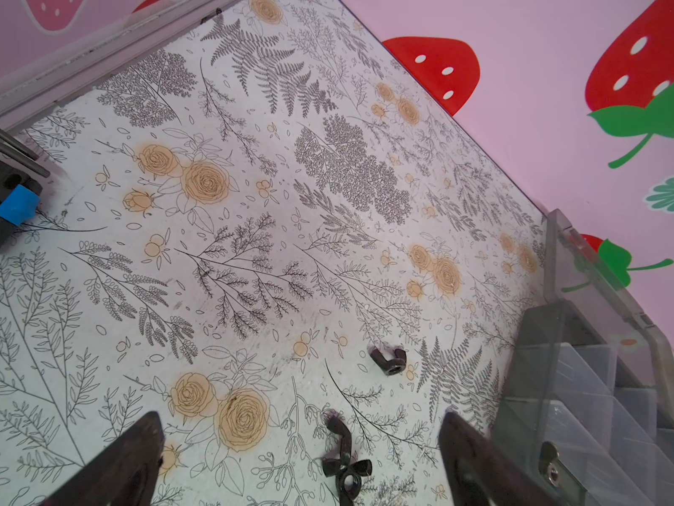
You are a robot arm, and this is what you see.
Which has more distance from the camera: pixel column 495, row 127 or the floral-patterned worktop at pixel column 216, row 262? Answer in a sentence.
Answer:
Comparing how far the floral-patterned worktop at pixel column 216, row 262 and pixel column 495, row 127 are from the camera, the farther is pixel column 495, row 127.
Less than 52 cm from the camera: is that where pixel column 365, row 267 is?
Answer:
Yes
Checking: how far is pixel column 41, row 149 from my camera right now? Answer in a sentence.
Answer:
The camera sees pixel column 41, row 149 at a depth of 18.6 cm.
For this image, determine the depth of pixel column 231, row 420. Answer in a sentence.
Answer:
Pixel column 231, row 420 appears at a camera distance of 19.5 cm.
How far back from the lens is pixel column 157, row 58? Answer in a sentence.
Answer:
From the viewpoint of this photo, pixel column 157, row 58 is 25.4 cm away.
Estimate the camera's range to pixel column 138, row 144. Tell me briefly.
Answer:
Pixel column 138, row 144 is at a depth of 22.1 cm.
